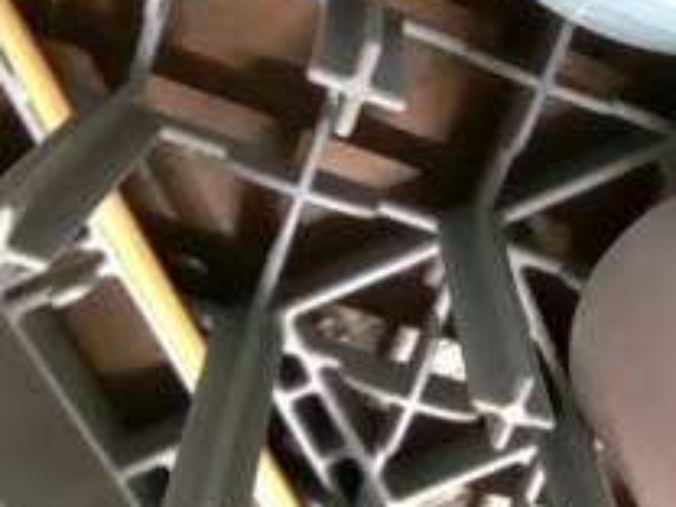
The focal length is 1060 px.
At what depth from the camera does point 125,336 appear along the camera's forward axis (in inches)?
9.99

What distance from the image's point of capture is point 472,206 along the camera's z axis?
22.6 centimetres

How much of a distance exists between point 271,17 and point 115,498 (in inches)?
4.41

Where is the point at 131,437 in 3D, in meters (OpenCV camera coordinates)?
(-0.047, 0.043, 0.257)

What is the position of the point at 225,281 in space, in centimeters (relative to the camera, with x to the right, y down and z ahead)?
(-2.4, 0.6, 24.8)

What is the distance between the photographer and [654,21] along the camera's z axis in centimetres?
15.3

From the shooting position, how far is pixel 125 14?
232mm

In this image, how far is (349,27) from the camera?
169 mm

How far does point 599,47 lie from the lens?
21.8 cm

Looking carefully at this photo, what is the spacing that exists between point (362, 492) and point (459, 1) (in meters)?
0.115

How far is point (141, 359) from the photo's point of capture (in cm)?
25.6

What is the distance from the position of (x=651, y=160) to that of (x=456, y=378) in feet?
0.217

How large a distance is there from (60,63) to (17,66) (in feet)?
0.065

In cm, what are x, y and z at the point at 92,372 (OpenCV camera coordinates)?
(-5.5, 2.8, 25.6)

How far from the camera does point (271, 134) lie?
0.240m

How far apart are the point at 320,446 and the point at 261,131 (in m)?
0.074

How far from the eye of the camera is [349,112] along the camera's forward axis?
0.713ft
